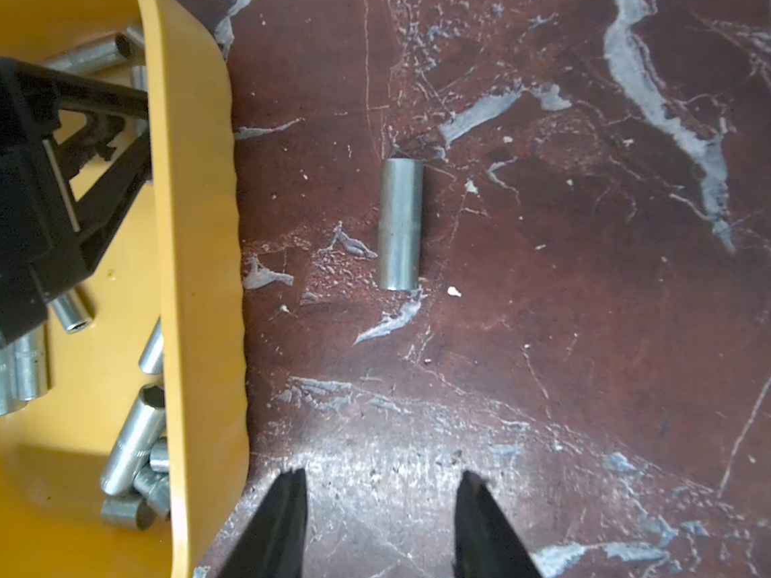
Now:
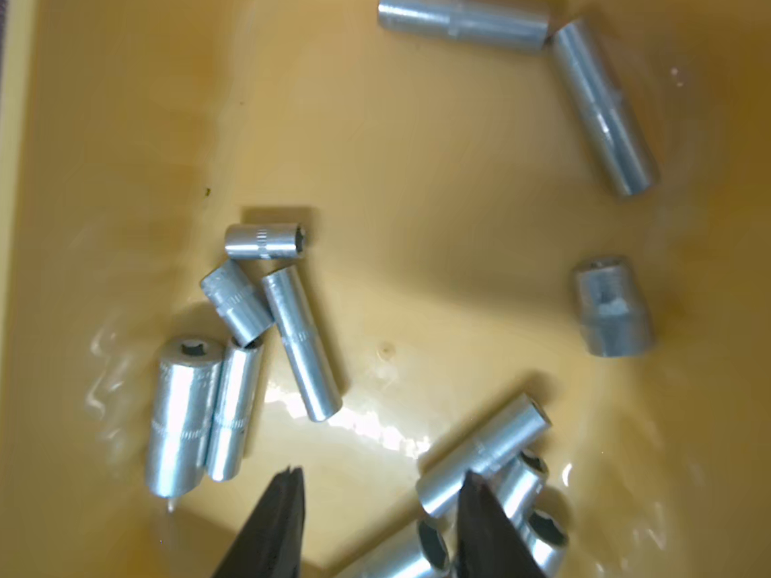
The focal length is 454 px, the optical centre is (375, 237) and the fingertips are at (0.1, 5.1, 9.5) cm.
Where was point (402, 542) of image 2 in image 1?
[135, 405]
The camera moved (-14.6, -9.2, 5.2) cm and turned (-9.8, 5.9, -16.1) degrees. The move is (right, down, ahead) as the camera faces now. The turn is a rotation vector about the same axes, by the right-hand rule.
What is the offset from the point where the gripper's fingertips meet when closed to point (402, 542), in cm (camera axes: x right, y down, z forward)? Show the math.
Match in image 1: (135, 405)
Lens distortion: small
Without the rotation = (135, 405) rotated by (9.8, -5.9, 16.1) degrees = (54, 250)
Parallax in x = 54 - 402 = -348 px
Pixels from centre = 54 - 375 = -321 px
Depth = (focal length * move right - pixels from centre * move ahead) / parallax = (454 * (-14.6) - (-321) * 5.2) / (-348) = (-6628.4 - (-1669.2)) / (-348) = -4959.2 / (-348) = 14.3 cm
Right of the camera: about 0.9 cm
Down from the camera: about 9.0 cm
Offset = (right, down, depth) - fingertips = (0.9, 9.0, 14.3) - (0.1, 5.1, 9.5) = (0.8, 3.9, 4.8) cm
Would closing now pinch that exact spot? no
